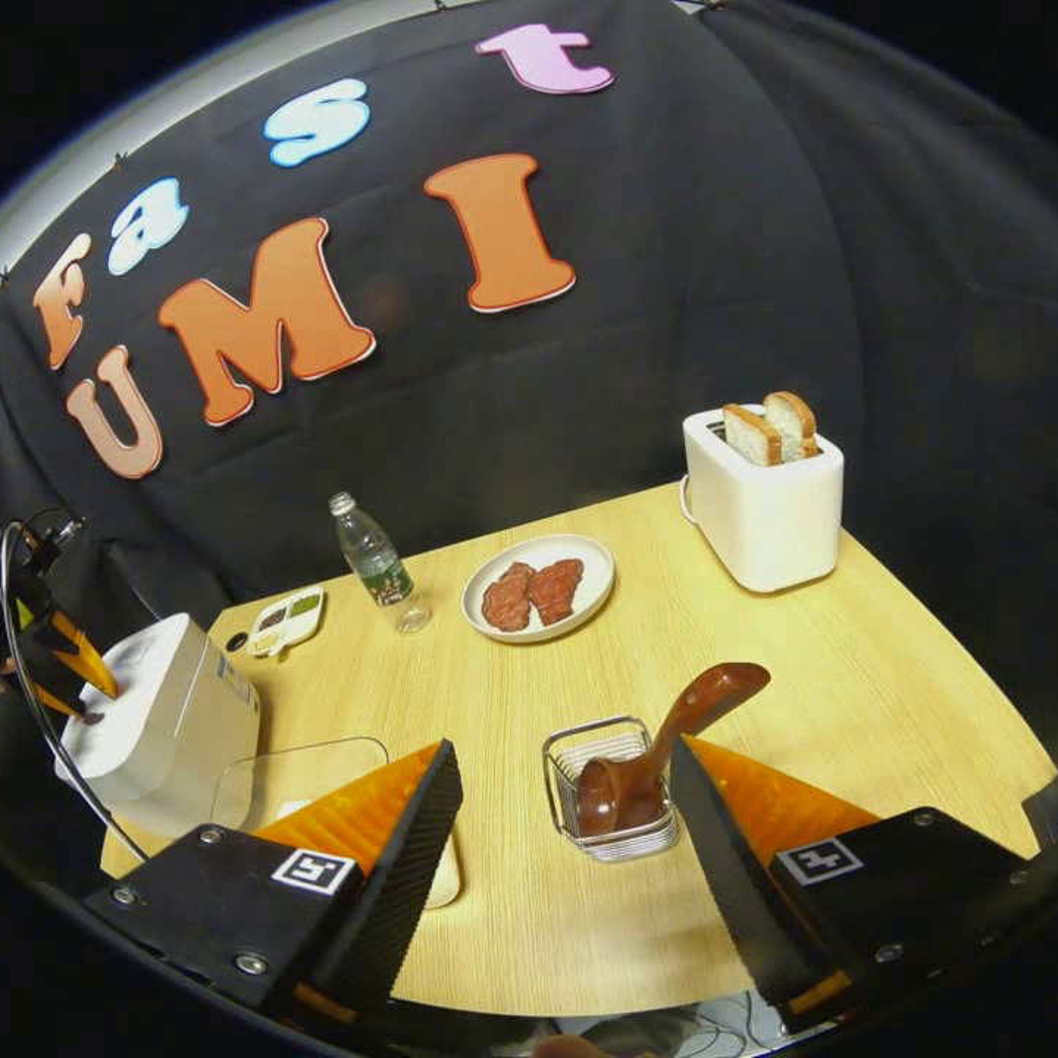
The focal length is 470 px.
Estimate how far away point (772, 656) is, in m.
0.395
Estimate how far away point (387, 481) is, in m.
0.752
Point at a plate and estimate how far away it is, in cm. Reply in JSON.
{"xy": [567, 545], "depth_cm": 65.0}
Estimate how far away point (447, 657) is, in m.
0.541
